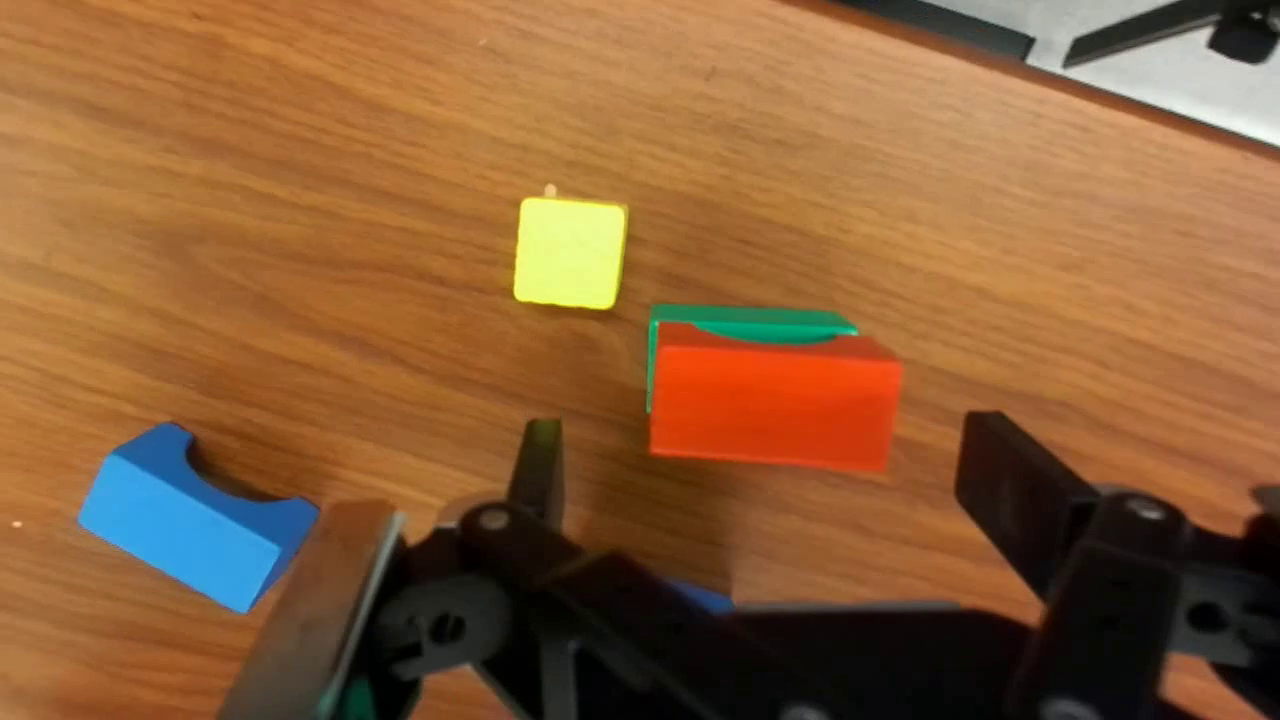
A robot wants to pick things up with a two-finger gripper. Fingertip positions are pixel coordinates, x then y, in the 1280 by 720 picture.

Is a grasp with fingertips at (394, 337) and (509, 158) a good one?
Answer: No

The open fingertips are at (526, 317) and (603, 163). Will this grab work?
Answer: Yes

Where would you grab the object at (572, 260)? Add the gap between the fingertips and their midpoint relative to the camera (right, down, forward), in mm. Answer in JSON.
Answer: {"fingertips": [[517, 336], [638, 155]], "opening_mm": 68, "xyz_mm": [-20, -35, 228]}

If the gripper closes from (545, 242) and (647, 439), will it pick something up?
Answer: No

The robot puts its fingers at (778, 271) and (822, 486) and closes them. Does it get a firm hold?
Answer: Yes

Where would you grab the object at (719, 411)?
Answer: [[747, 466], [763, 290]]

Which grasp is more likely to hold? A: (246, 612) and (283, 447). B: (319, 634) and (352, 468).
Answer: A

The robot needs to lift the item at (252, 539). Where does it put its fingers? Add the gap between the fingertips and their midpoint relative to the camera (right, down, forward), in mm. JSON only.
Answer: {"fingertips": [[142, 403], [293, 603]], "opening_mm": 84, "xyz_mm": [-143, 49, 250]}

